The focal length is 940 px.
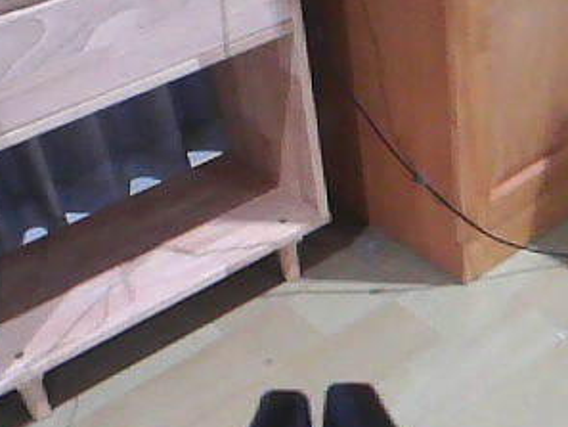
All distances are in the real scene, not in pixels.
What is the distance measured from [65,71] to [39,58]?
0.128 ft

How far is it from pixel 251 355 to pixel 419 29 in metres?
0.56

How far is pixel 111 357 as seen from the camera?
1.52 m

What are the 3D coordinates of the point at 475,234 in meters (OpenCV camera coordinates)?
(0.306, 0.034, 1.499)

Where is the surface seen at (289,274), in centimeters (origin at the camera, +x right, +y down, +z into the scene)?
(1.0, 10.5, 160.5)

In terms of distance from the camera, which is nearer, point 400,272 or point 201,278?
point 201,278

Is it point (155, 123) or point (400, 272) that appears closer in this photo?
point (400, 272)

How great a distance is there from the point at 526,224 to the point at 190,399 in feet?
2.04

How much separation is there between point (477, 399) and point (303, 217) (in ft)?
1.38

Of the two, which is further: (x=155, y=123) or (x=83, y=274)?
(x=155, y=123)

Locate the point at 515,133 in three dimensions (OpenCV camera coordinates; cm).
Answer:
(35.7, -12.3, 144.7)

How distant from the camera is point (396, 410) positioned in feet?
4.39

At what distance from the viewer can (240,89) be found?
1602mm

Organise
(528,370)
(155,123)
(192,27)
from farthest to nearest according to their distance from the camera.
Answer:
(155,123), (528,370), (192,27)

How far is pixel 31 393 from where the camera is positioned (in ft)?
4.60

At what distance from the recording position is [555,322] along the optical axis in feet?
4.70

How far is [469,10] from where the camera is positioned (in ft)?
4.19

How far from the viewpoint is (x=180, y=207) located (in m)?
1.62

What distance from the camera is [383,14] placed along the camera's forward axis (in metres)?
1.39

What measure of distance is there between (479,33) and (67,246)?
29.46 inches

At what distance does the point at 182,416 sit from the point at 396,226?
1.653ft

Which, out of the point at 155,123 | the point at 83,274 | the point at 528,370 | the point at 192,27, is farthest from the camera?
the point at 155,123

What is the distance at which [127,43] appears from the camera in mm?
1211
